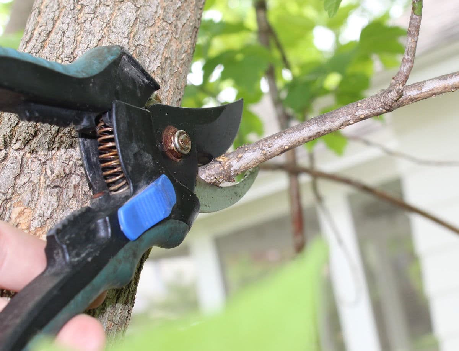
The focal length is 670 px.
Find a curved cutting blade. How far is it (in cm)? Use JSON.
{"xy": [222, 192], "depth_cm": 31.6}
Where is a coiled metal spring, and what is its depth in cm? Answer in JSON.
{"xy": [109, 159], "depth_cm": 27.0}
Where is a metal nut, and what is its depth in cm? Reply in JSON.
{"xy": [176, 143], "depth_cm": 29.2}
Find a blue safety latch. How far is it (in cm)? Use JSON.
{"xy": [147, 208], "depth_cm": 26.8}
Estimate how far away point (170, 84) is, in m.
0.315
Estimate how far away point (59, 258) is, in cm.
24.8
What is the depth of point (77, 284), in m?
0.245
